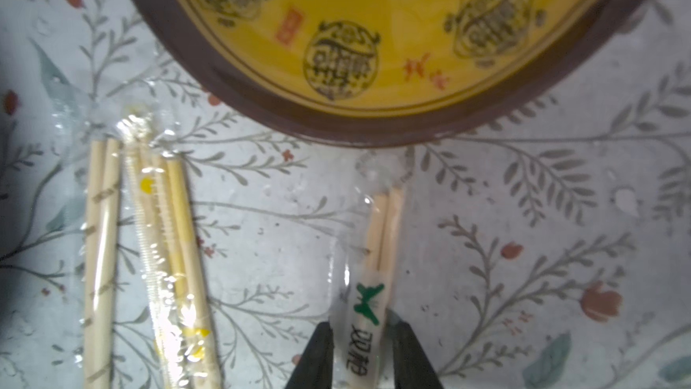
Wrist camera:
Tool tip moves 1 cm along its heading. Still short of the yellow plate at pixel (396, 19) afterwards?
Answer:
yes
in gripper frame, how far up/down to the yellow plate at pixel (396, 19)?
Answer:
up by 9.5 cm
